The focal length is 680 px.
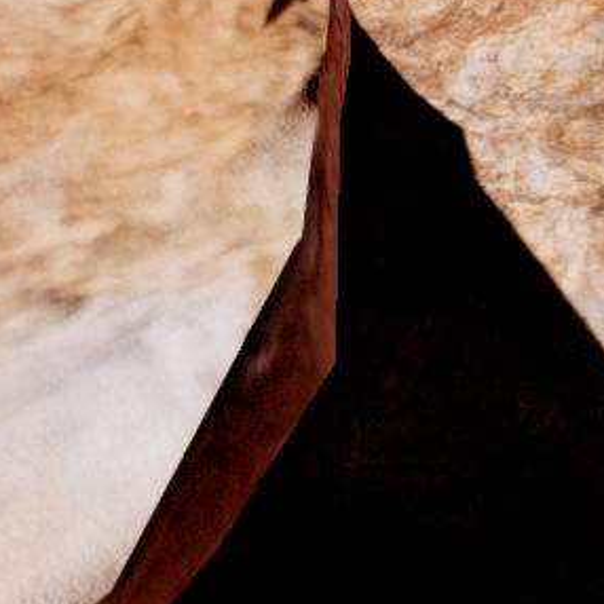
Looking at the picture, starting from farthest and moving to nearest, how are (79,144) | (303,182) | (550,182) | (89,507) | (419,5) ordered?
1. (419,5)
2. (550,182)
3. (79,144)
4. (303,182)
5. (89,507)

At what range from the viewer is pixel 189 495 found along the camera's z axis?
3243 mm

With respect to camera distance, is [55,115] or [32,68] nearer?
[55,115]

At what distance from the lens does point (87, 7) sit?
17.5ft

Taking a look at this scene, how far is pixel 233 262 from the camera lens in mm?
3668

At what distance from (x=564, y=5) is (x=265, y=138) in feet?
67.5

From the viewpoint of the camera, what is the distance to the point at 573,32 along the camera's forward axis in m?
19.7

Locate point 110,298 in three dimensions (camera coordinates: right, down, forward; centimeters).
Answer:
(-95, -5, 355)

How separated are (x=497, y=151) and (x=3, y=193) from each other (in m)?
15.7

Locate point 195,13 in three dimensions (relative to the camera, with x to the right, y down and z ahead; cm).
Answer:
(-87, -235, 524)

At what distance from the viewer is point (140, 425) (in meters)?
2.99

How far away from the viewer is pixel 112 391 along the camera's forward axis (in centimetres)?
309

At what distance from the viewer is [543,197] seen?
1599 centimetres

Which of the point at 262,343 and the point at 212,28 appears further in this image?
the point at 212,28

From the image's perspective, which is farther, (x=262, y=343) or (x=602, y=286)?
(x=602, y=286)

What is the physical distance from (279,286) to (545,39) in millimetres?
19911

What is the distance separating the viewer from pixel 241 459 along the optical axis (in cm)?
349

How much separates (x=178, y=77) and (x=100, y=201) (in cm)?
130

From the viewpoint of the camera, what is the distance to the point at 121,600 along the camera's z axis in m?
2.77

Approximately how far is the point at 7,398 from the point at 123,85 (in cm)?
251

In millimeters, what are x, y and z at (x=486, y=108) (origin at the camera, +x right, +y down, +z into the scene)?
(5558, -5816, 19228)

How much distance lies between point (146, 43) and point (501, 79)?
1720cm

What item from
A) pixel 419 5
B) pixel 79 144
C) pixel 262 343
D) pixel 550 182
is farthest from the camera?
pixel 419 5
